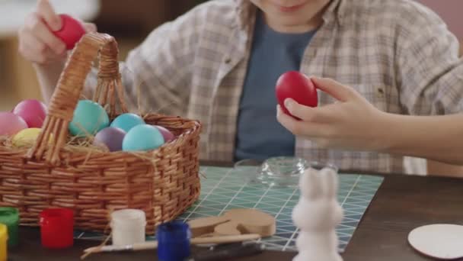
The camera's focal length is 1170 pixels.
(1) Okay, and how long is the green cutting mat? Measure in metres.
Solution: 0.35 m
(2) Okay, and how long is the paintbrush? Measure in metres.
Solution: 0.19 m
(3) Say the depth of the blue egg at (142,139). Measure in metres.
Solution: 1.27 m
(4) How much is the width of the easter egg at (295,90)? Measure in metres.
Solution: 0.05 m
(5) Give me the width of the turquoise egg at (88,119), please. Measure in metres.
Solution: 0.05 m
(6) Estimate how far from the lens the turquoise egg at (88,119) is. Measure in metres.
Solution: 1.33 m
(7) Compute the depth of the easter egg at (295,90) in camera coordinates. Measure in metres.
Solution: 1.33 m
